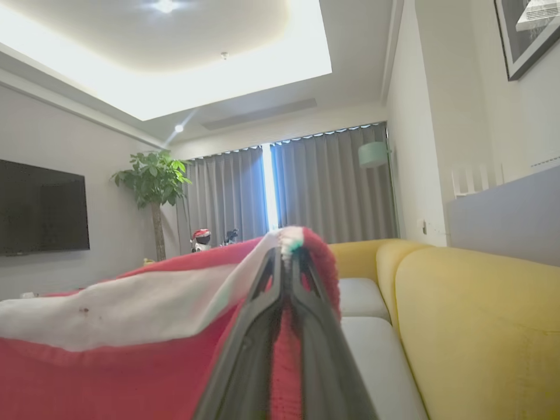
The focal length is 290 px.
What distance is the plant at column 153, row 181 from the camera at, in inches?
135.2 in
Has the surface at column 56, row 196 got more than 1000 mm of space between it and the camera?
yes
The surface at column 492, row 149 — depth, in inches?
59.7 in
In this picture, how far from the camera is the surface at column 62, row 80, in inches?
103.3 in
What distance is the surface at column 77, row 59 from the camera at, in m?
2.479 m
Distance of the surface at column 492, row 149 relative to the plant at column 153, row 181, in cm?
325.2 cm
